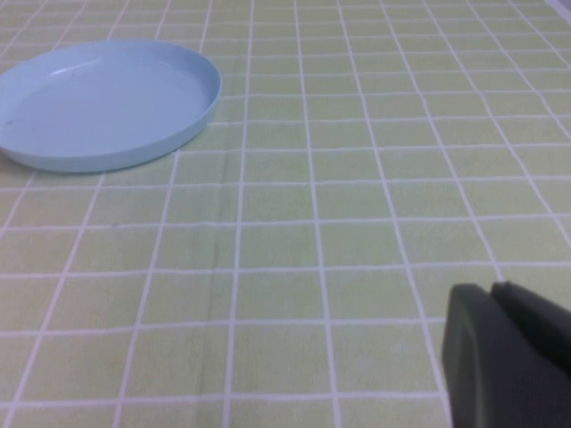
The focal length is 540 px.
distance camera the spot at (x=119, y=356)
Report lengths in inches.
10.5 inches

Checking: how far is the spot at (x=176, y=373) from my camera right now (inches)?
10.2 inches

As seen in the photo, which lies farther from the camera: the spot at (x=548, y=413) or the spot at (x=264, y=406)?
The spot at (x=264, y=406)

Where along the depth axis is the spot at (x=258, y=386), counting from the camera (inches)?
9.9 inches

